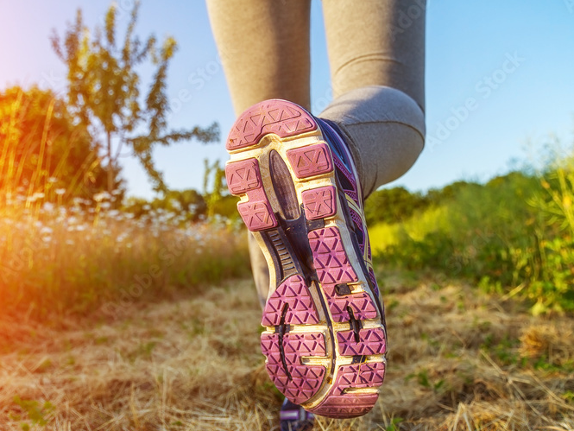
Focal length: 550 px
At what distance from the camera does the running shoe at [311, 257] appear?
The range from the camera to the running shoe at [311, 257] is 45.8 centimeters.
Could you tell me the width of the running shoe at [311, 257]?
The physical width of the running shoe at [311, 257] comes out to 8.0 centimeters.
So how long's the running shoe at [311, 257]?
From one end to the other, the running shoe at [311, 257] is roughly 25.5 centimeters.
